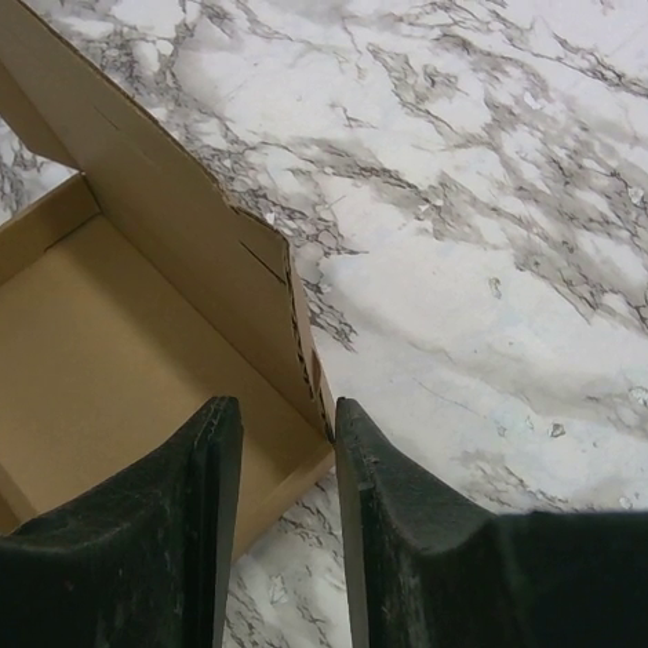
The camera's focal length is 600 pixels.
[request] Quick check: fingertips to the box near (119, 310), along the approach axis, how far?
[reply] 129 mm
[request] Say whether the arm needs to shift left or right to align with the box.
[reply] left
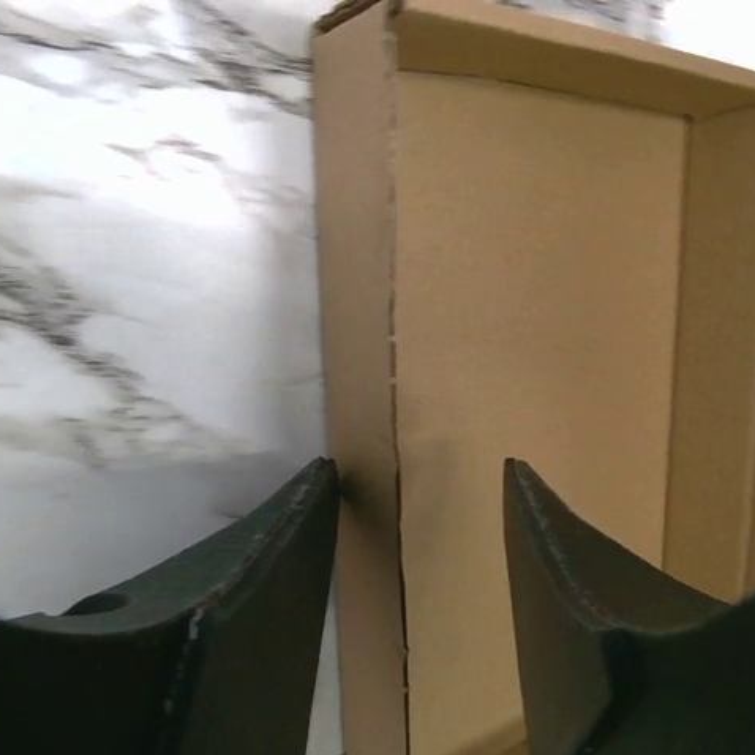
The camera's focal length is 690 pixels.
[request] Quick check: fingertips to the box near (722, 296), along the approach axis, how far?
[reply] 75 mm
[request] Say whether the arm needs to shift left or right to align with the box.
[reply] right
